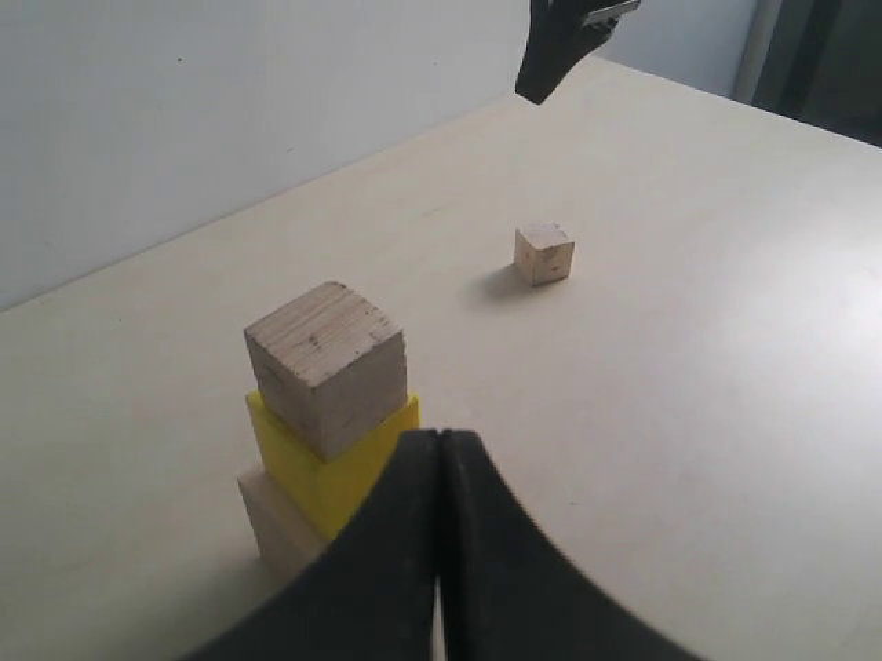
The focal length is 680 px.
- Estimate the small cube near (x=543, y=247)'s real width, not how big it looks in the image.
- 52 millimetres
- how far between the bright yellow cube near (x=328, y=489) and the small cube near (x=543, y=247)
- 354 millimetres
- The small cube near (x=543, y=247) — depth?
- 605 millimetres
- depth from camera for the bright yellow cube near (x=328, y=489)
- 310 millimetres
